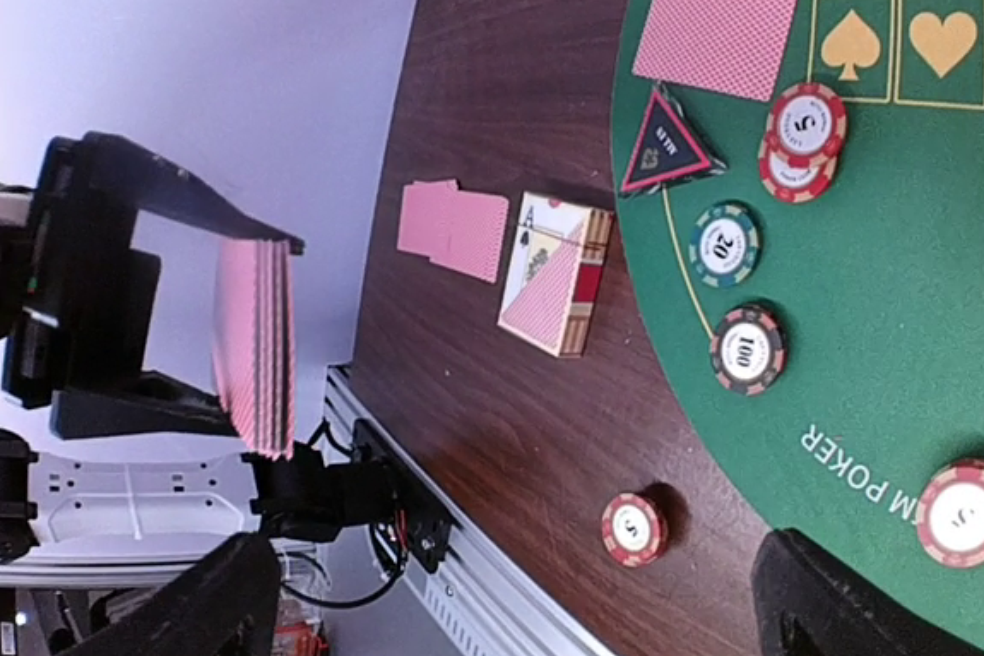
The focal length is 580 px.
The triangle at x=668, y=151 sits toward which compass direction, west or east, if this photo was taken with the camera level and looking south?
a: west
b: east
a
Picture a shutter sliding down over the image from the top. Which gets covered first: the pink-backed playing card at x=714, y=31 or the triangle?
a: the pink-backed playing card
b: the triangle
a
Would pulling the triangle to the left bring it closer to the centre of the photo?
a: yes
b: no
a
